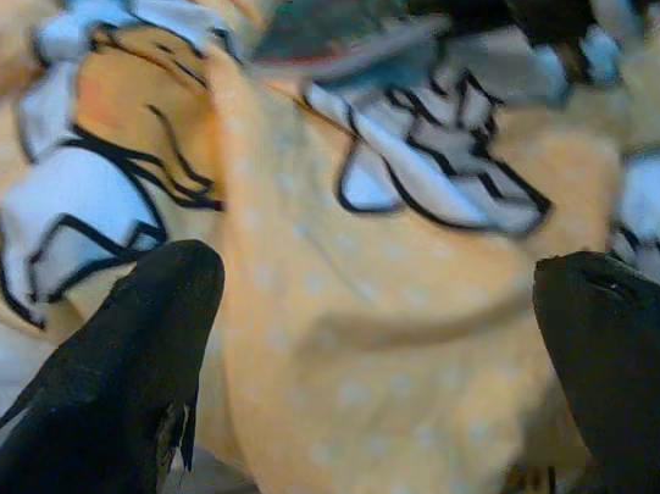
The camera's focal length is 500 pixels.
Measured from the camera, point (94, 332) is 6.8 cm away.
Between point (148, 300) and point (552, 93), the more distant from the lens is point (552, 93).
Point (477, 150) sits 28.3 cm from the camera.
The range from the camera to point (648, 355) is 6.8 cm.
Point (648, 355) and point (94, 332) are 7.6 cm apart.
Taking depth into account, point (364, 231) and point (552, 93) are 14.1 cm apart.
The estimated depth of point (486, 371) from the camera is 25.1 cm.
The estimated depth of point (364, 231) from the camera is 26.5 cm.
